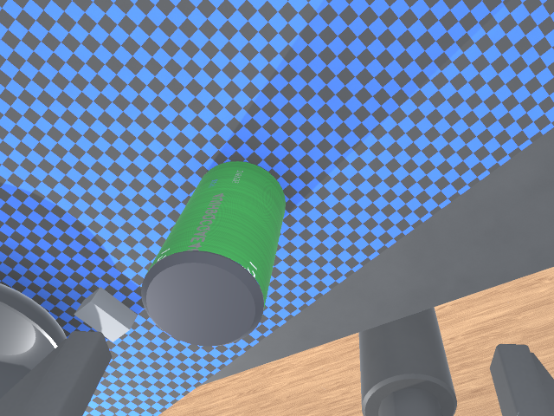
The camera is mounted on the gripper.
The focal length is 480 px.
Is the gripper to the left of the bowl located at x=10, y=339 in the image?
no
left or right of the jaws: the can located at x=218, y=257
left
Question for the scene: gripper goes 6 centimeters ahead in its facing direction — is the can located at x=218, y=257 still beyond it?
yes
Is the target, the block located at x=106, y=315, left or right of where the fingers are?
left
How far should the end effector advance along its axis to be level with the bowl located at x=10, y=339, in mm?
~205 millimeters
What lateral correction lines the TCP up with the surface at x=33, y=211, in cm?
23.2 centimeters left
